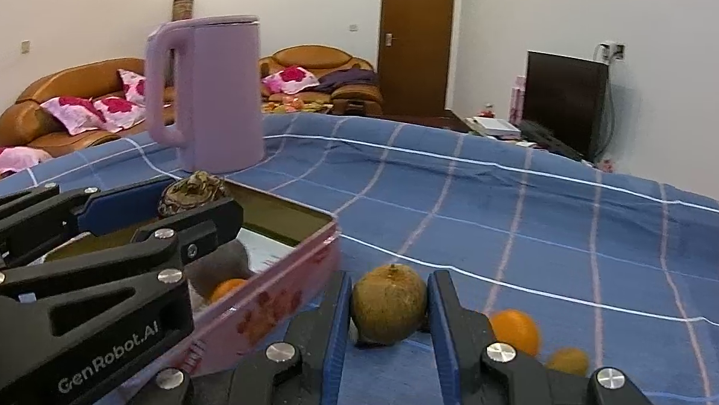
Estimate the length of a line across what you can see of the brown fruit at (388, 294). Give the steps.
Real span ≈ 2.6 cm
Edge pixels: (388, 264), (388, 346)
Span in pixels = 346 - 264 = 82 px
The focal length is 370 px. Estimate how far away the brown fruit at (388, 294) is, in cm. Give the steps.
Depth = focal length × real span / span in pixels = 370 × 2.6 / 82 = 11.7 cm
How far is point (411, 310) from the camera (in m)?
0.110
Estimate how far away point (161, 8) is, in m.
3.405
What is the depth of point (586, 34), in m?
1.626
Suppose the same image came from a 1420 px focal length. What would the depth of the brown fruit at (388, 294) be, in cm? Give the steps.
Depth = focal length × real span / span in pixels = 1420 × 2.6 / 82 = 45.0 cm
